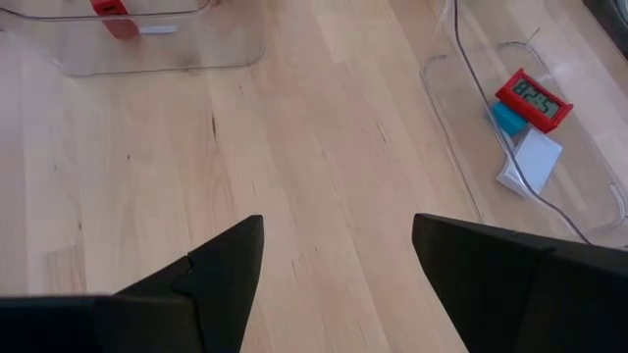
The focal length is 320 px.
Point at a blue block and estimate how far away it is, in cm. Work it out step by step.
Location: (511, 122)
Edge pixels: (492, 106), (520, 131)
Size in pixels = sqrt((520 - 492)**2 + (131 - 106)**2) = 38 px
Actual size ~ 3.7 cm
Depth = focal length * actual size / size in pixels = 320 * 3.7 / 38 = 31.2 cm
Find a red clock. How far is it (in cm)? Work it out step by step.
Location: (531, 101)
Edge pixels: (507, 82), (561, 121)
Size in pixels = sqrt((561 - 507)**2 + (121 - 82)**2) = 67 px
Actual size ~ 6.3 cm
Depth = focal length * actual size / size in pixels = 320 * 6.3 / 67 = 30.1 cm
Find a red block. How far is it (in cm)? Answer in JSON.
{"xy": [125, 25], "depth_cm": 35.6}
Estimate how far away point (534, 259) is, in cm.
6.1
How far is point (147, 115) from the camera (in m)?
0.333
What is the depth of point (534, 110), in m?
0.311
